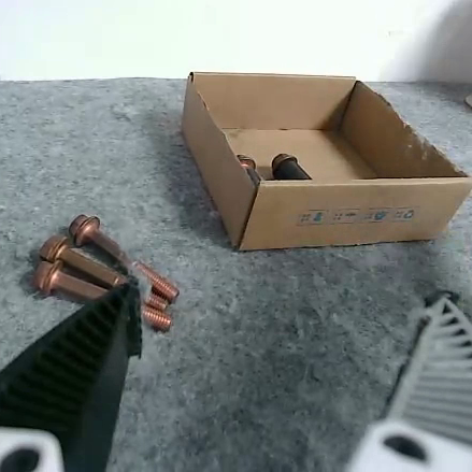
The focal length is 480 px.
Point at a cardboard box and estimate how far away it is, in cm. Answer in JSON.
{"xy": [382, 184], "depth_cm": 29.0}
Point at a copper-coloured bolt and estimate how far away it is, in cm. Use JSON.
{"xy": [83, 229], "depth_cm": 28.3}
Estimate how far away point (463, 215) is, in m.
0.373
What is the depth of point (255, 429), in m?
0.215
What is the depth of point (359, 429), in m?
0.222
